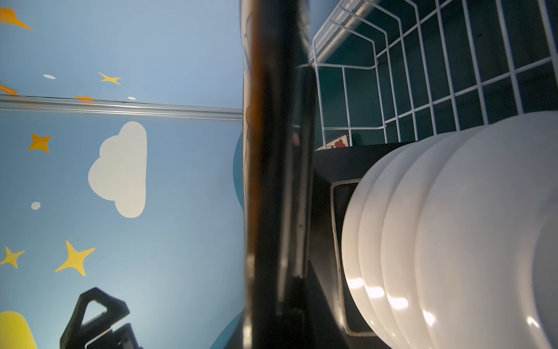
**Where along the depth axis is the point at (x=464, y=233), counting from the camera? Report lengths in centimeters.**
11.5

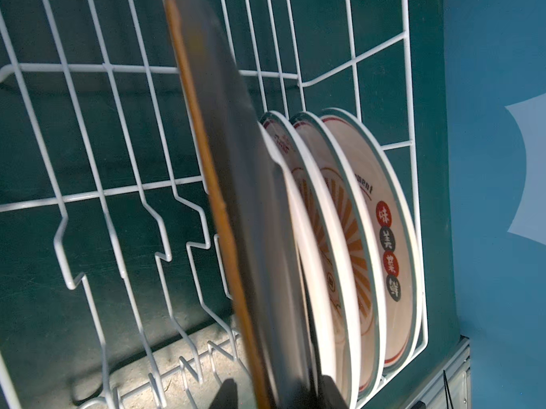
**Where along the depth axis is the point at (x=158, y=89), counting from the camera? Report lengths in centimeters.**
22.0

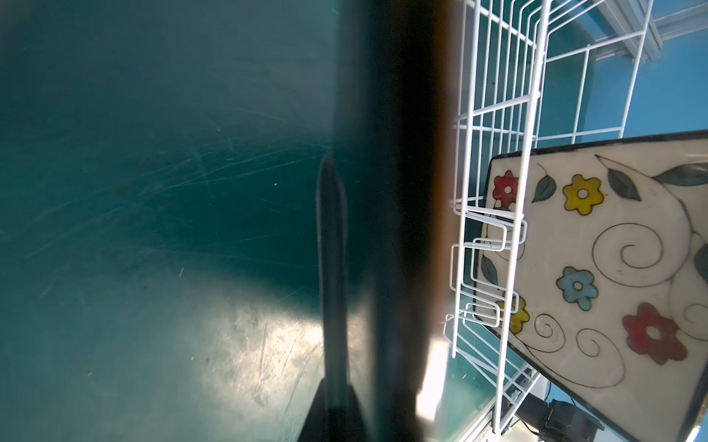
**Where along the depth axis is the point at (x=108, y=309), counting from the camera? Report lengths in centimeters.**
14.1

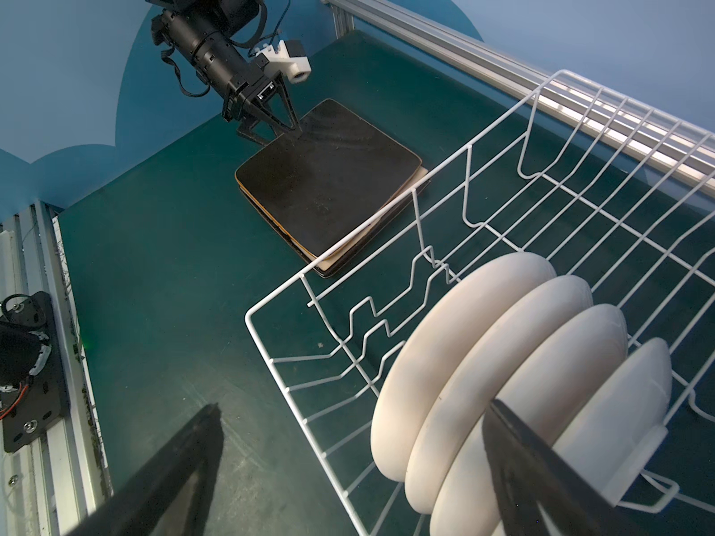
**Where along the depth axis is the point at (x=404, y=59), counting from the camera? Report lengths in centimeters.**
59.2

